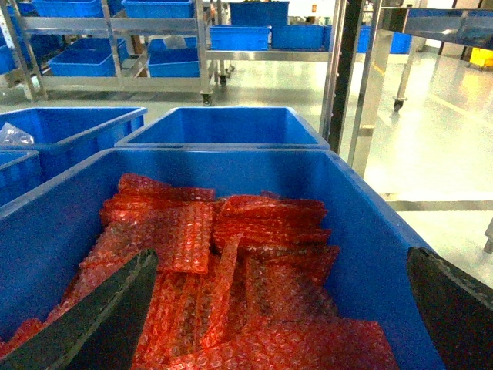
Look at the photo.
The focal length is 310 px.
> How much does the wrist need to advance for the fingertips to be even with the large blue bin near [50, 243]?
About 6.5 inches along the axis.
> What left-right shift would put the TCP in line with the large blue bin near [50, 243]?
8.5 inches to the left.
